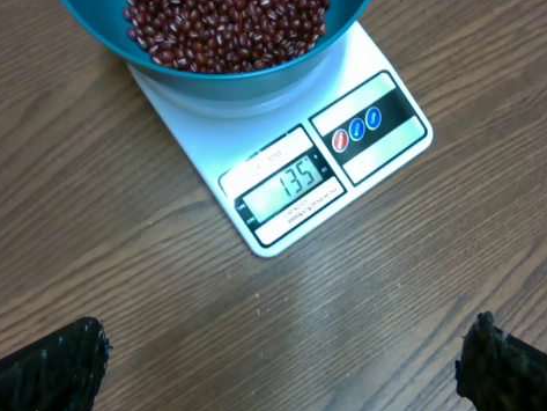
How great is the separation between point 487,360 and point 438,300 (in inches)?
7.40

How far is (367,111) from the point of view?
0.255 metres

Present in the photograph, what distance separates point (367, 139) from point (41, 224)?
0.744 ft

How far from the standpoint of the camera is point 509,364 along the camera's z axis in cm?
7.5

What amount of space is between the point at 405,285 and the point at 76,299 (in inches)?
8.67

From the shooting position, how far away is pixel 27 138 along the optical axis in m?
0.267

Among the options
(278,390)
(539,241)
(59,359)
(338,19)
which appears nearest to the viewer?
(59,359)

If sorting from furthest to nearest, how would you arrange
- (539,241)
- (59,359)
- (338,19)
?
(539,241) > (338,19) > (59,359)

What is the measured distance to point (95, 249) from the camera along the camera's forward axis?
0.837 ft

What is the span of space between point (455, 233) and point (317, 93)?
139 mm

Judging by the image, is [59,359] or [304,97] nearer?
[59,359]

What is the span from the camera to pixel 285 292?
25.4 centimetres

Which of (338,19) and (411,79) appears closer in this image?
(338,19)

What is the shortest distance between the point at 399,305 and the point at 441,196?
84 mm

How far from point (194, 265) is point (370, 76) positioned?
0.176 metres

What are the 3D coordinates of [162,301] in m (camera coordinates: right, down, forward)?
(-0.073, 0.063, 0.251)

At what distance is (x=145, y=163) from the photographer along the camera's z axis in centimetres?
26.6

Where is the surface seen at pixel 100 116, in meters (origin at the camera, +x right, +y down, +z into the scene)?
(-0.122, -0.063, 0.271)

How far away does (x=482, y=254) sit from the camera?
0.262m

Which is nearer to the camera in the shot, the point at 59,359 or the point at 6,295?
the point at 59,359

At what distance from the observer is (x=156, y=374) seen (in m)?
0.243

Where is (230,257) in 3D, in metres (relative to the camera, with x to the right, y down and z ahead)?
(-0.029, 0.035, 0.256)

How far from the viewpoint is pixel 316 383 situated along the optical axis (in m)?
0.245
